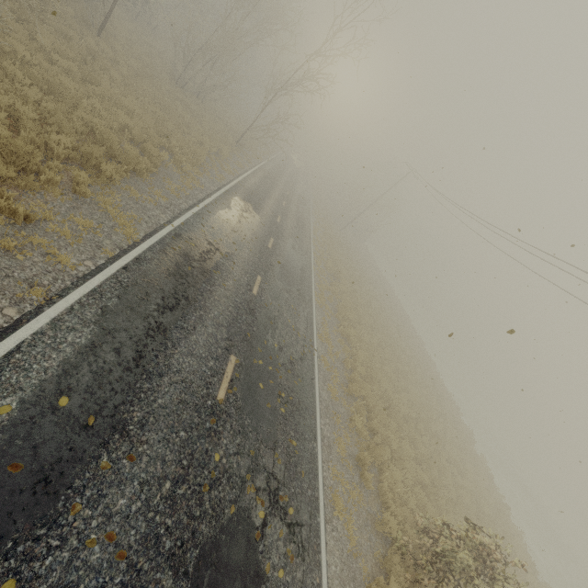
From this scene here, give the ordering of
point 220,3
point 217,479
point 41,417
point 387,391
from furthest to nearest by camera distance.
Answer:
point 220,3
point 387,391
point 217,479
point 41,417

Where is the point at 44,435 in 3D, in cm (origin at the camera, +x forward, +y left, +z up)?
(407, 346, -195)

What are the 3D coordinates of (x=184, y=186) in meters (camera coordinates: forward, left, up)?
(12.56, 4.69, 4.57)

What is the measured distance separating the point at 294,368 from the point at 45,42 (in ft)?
48.8

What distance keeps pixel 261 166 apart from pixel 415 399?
23.2 m

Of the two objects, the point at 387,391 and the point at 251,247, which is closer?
the point at 251,247

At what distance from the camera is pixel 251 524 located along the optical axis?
5488 millimetres

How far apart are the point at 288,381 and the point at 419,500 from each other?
23.1 ft

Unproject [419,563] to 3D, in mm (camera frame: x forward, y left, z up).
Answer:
(8055, -3436, -7388)

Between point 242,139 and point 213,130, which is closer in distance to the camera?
point 213,130

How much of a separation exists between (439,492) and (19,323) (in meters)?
15.9

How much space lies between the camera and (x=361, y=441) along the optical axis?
1096 centimetres

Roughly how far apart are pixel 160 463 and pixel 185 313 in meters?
3.60

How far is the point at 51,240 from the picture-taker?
6195 millimetres

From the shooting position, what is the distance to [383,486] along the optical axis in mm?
9852

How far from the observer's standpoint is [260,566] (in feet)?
16.9

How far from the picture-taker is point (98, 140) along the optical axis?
31.2 feet

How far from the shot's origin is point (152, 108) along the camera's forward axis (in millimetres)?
14883

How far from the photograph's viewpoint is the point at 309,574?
5.84 m

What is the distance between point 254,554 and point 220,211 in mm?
12222

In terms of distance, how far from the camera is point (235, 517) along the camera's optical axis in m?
5.33

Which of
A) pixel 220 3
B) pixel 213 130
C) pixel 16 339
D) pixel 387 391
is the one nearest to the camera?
pixel 16 339

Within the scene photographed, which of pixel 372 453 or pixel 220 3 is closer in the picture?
pixel 372 453
